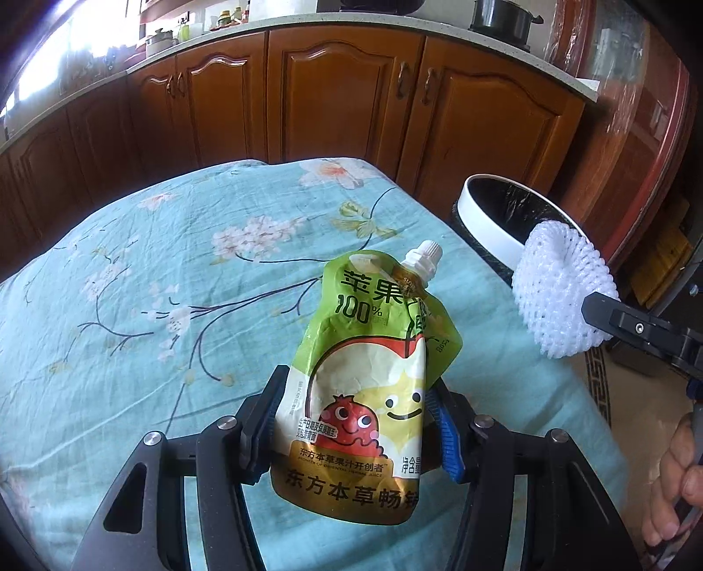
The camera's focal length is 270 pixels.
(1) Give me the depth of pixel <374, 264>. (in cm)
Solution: Its depth is about 10.8 cm.
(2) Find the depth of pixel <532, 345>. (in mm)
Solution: Approximately 159 mm.
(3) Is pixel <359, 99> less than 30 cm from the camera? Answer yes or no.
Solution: No
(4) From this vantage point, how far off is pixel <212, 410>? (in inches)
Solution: That's 4.7 in.
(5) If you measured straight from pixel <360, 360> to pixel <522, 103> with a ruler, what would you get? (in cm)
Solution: It's about 73.9 cm.
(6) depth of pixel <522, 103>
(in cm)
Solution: Roughly 44.1 cm from the viewpoint.
